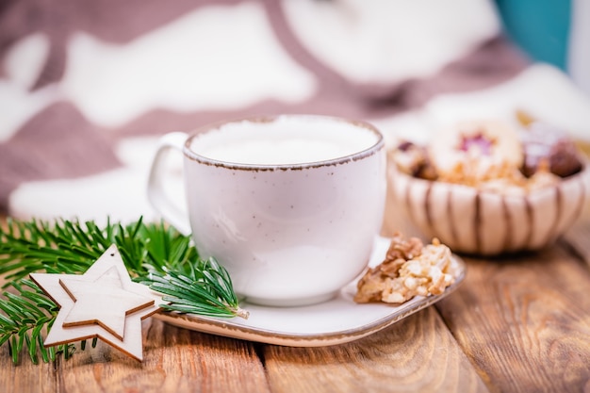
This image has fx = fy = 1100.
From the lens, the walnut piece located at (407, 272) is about 55.1 centimeters away.
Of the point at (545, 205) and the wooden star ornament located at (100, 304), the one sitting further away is the point at (545, 205).
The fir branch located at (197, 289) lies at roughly 52.6 centimeters from the camera.
